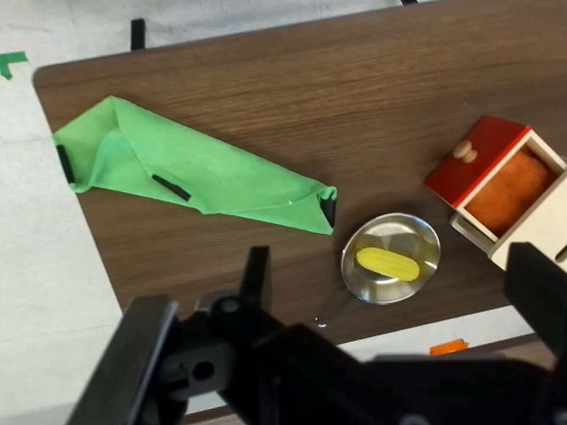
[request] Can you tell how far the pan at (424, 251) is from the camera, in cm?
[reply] The pan at (424, 251) sits about 59.0 centimeters away.
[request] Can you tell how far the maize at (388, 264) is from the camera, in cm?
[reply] The maize at (388, 264) sits about 59.2 centimeters away.
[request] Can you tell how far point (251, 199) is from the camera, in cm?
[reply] Point (251, 199) sits about 55.0 centimeters away.
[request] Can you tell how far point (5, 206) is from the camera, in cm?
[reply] Point (5, 206) sits about 137.6 centimeters away.
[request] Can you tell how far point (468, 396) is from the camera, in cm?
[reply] Point (468, 396) sits about 7.9 centimeters away.
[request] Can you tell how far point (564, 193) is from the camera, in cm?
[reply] Point (564, 193) sits about 45.2 centimeters away.
